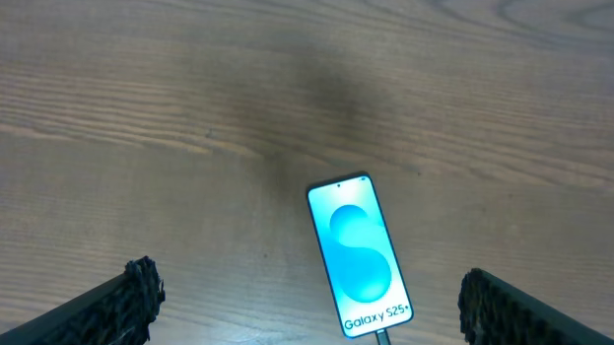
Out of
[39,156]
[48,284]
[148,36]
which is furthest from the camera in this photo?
[148,36]

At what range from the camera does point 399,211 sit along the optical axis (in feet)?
1.168

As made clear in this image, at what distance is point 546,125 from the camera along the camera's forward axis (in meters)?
0.392

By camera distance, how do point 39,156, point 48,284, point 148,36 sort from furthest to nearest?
point 148,36 > point 39,156 > point 48,284

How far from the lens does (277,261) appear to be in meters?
0.337

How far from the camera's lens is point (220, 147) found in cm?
36.8

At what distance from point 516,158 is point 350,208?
21.5 cm

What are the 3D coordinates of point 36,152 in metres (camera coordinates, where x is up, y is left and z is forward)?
(0.023, 0.303, 0.358)

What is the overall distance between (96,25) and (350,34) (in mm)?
324

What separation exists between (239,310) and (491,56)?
436 millimetres

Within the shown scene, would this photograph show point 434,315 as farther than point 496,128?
No

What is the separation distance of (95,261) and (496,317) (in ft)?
1.216

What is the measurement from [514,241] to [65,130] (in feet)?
1.719

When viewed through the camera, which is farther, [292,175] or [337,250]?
[292,175]

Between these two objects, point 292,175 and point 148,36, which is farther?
point 148,36

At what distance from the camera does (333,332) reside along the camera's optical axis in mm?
321

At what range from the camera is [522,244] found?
1.150 ft

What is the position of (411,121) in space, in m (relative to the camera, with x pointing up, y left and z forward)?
(0.061, -0.126, 0.386)

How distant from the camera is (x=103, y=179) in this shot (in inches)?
13.89

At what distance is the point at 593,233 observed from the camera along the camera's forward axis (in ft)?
1.171

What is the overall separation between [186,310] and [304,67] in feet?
1.002

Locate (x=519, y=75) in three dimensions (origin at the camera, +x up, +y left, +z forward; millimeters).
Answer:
(126, -277, 410)

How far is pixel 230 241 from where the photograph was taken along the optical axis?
1.118 ft
